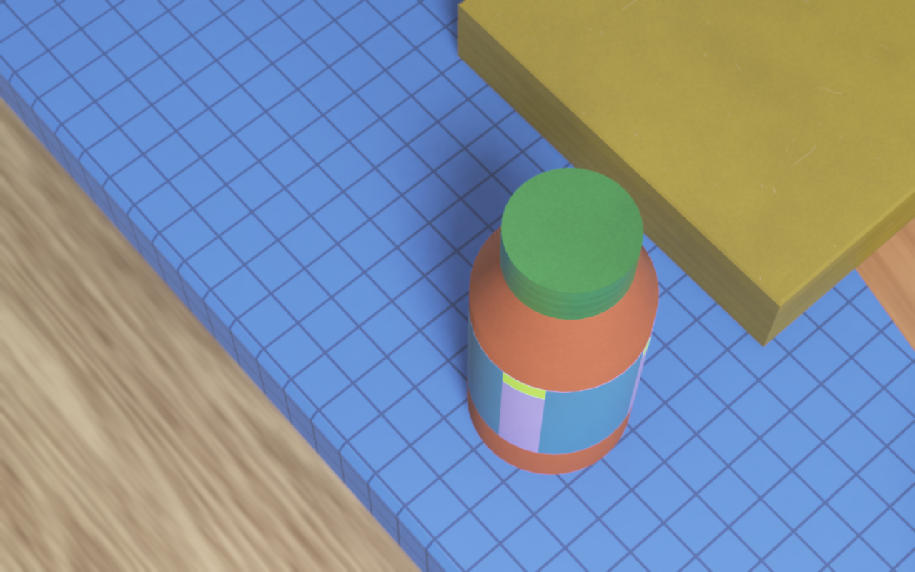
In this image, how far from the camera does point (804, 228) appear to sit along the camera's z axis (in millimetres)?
424

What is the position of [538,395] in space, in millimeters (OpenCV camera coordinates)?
(18, 25, 377)

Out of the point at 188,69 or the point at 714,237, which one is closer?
the point at 714,237

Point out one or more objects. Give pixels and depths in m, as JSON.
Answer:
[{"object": "bottle", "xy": [560, 322], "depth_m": 0.356}]

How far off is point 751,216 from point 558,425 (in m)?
0.080

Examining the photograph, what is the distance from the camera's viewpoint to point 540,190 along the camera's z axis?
35.3 centimetres

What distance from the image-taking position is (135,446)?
127.6 centimetres

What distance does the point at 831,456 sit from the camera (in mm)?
425

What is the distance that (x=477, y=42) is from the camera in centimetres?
46.0

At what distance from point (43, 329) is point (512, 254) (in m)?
1.032

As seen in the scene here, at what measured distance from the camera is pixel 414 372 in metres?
0.435

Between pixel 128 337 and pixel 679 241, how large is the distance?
0.938m

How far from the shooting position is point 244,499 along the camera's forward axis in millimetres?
1258

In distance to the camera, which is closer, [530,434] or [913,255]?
[530,434]

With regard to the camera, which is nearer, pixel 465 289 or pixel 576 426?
pixel 576 426

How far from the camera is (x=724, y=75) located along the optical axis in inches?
17.48

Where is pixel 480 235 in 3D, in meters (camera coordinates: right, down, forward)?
(0.006, -0.014, 0.453)

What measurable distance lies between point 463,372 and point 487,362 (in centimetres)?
5.5
